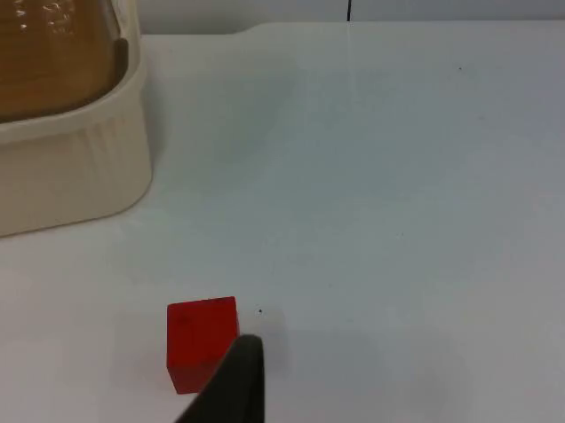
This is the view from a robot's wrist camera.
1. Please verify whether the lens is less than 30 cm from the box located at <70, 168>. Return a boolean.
False
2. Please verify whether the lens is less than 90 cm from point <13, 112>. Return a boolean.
True
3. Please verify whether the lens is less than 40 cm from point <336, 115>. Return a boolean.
False
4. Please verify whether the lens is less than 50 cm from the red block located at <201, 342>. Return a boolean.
True
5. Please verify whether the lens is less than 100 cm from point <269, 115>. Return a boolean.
True
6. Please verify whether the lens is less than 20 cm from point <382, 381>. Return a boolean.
False
